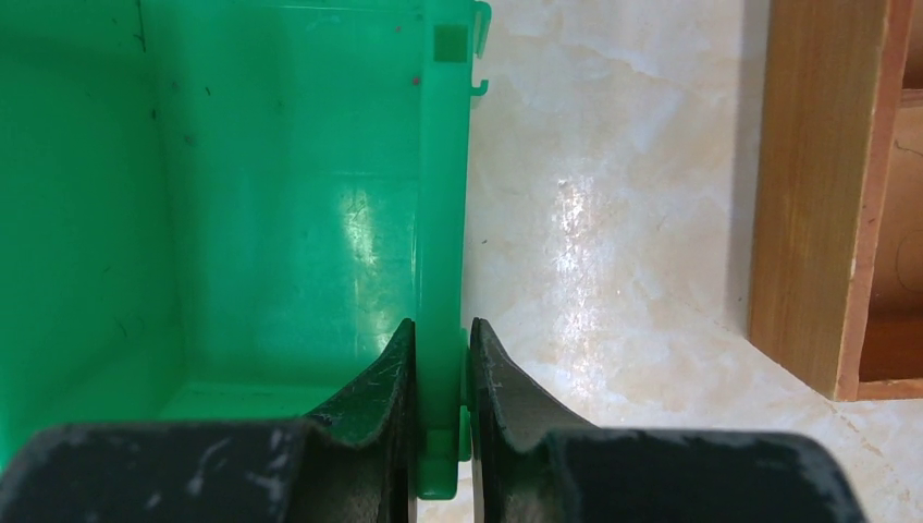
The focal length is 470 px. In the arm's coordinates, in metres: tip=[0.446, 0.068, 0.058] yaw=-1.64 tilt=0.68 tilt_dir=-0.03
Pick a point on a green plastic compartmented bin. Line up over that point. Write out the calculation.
Green plastic compartmented bin: pixel (235, 131)
Spot straight below the gripper: (454, 298)
Offset right in the picture ≈ -0.079 m
Offset up in the picture ≈ 0.064 m
Picture right, in the arm's axes = (cos(yaw), sin(yaw)) = (cos(-1.64), sin(-1.64)) = (-0.069, -0.998)
Picture up, in the arm's axes = (-sin(yaw), cos(yaw)) = (0.998, -0.069)
Move = offset right × picture right + offset up × picture up = -0.079 × (-0.069, -0.998) + 0.064 × (0.998, -0.069) = (0.069, 0.074) m
New position = tip + move = (0.446, 0.068) + (0.069, 0.074) = (0.515, 0.142) m
Distance to move = √(0.069² + 0.074²) = 0.101 m
Already lined up (within 0.02 m)? 0.101 ≥ 0.02, so no
